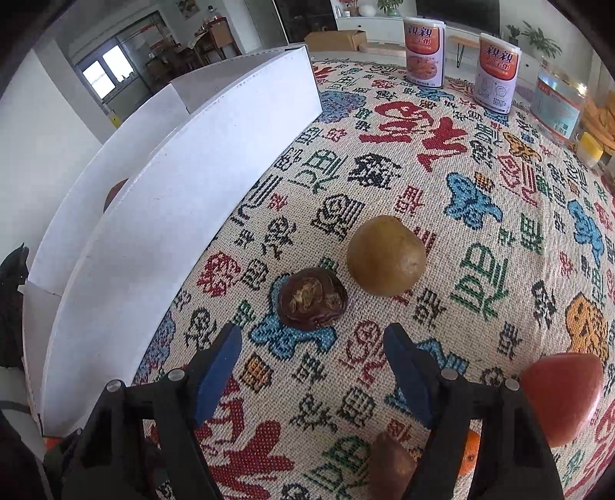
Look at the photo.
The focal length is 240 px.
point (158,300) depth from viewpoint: 17.4 centimeters
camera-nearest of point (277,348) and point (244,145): Point (277,348)
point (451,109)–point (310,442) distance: 38.6 centimeters
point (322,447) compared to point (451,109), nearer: Point (322,447)
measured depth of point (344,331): 14.9 centimeters
